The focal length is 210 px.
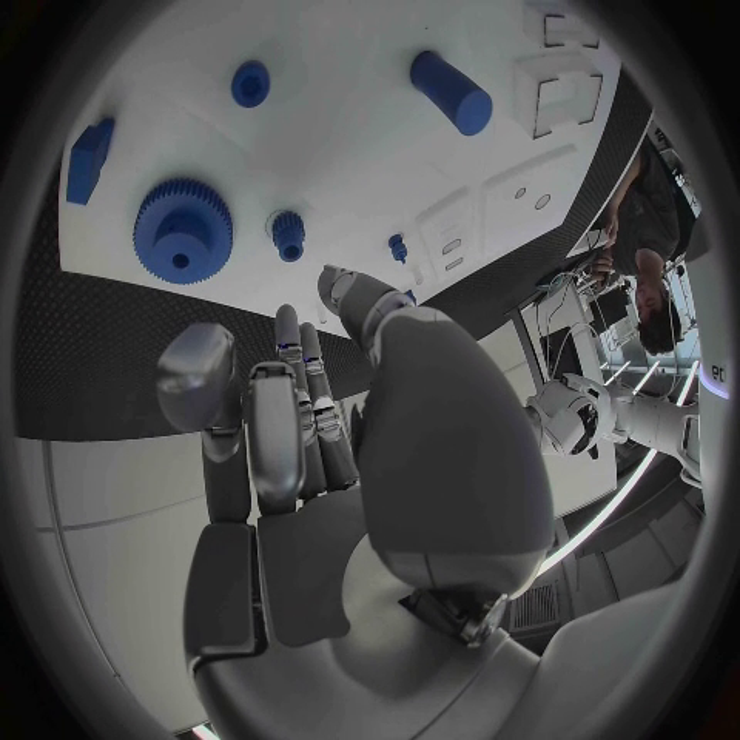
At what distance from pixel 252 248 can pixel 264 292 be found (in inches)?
1.95

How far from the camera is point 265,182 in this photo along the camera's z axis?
0.09 meters

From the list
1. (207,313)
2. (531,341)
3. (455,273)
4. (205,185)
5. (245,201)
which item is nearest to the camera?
(205,185)

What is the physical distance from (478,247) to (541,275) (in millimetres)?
441

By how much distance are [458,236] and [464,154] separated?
0.09m

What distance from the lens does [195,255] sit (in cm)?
8.8

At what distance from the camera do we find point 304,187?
108 mm

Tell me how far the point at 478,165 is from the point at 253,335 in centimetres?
27.7

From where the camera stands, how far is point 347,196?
125 millimetres

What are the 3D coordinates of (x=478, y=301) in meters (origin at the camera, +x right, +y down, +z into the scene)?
(0.281, -0.134, 0.456)

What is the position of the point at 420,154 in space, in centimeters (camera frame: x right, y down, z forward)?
(3.7, -11.4, 10.7)

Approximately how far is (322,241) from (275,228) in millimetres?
43

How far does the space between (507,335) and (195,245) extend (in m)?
1.55

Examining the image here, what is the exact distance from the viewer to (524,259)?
31.9 centimetres

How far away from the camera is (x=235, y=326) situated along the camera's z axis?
207 millimetres

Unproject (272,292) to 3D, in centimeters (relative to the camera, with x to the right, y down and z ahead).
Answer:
(-8.8, -5.9, 18.3)

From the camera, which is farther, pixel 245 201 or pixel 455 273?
pixel 455 273

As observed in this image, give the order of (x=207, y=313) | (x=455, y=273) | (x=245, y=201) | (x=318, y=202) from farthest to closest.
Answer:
(x=455, y=273) → (x=207, y=313) → (x=318, y=202) → (x=245, y=201)

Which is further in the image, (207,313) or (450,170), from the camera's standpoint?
(207,313)

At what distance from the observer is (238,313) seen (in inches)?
7.53

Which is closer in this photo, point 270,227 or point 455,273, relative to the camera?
point 270,227

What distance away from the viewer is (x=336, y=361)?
1.518ft

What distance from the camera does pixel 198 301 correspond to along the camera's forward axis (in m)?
0.15
